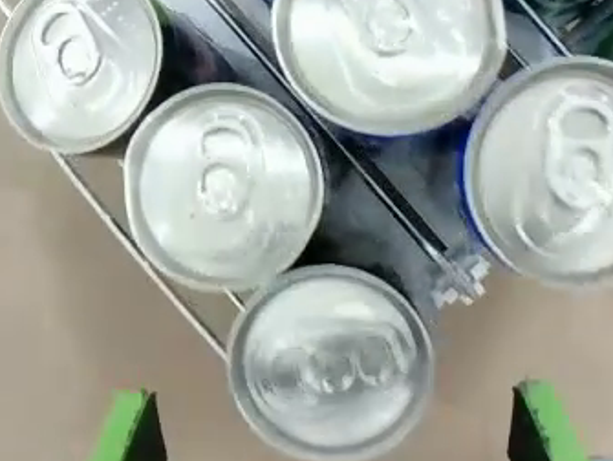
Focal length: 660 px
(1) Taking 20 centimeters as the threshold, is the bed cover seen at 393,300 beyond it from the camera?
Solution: not found
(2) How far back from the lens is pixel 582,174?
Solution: 13.5 centimeters
